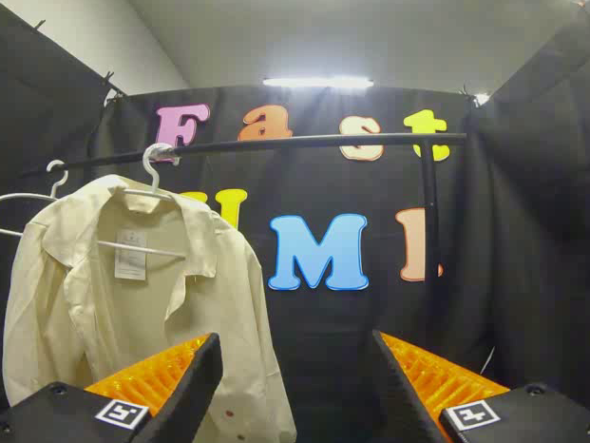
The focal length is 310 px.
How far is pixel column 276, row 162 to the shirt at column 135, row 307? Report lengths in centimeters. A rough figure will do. 86 centimetres
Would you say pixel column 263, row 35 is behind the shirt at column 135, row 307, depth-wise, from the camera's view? Yes
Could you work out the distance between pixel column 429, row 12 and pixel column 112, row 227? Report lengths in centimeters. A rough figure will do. 264 centimetres
